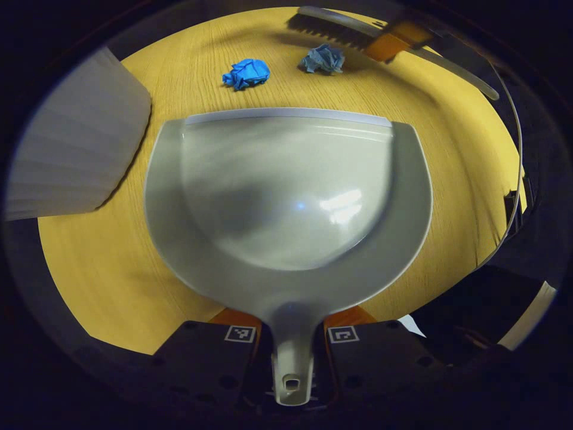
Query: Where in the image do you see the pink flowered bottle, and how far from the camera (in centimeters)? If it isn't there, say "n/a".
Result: n/a
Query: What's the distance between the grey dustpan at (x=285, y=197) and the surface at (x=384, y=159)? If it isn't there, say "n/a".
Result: 8.8 cm.
